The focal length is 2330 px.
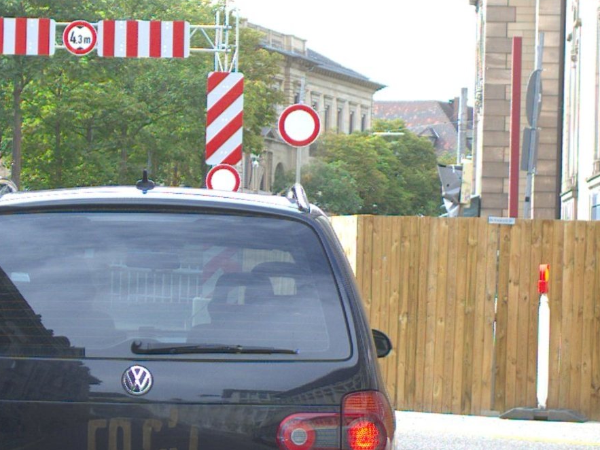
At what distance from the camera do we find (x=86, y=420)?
6.95 metres

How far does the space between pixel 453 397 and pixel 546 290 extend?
57.6 inches

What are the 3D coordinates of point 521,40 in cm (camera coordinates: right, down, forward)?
(555, -459, 5876)

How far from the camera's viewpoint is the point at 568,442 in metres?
19.7

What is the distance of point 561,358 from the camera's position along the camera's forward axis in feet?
76.1

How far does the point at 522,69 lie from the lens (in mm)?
58731

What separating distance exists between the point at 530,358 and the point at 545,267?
92 cm

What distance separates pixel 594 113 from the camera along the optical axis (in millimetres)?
53116

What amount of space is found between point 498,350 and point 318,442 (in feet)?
54.9

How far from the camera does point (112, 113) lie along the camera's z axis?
66.3 metres

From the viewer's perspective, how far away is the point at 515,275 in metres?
23.6

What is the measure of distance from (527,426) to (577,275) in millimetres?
2365

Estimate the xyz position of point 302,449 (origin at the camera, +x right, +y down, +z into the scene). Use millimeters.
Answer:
(6, 675, 7051)

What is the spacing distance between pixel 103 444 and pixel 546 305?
16.8 metres

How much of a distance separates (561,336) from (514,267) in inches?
35.5

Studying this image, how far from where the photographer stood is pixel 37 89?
2284 inches

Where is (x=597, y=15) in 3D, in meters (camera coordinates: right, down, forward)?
(6.68, -4.66, 52.79)

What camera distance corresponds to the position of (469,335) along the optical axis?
23.7 metres
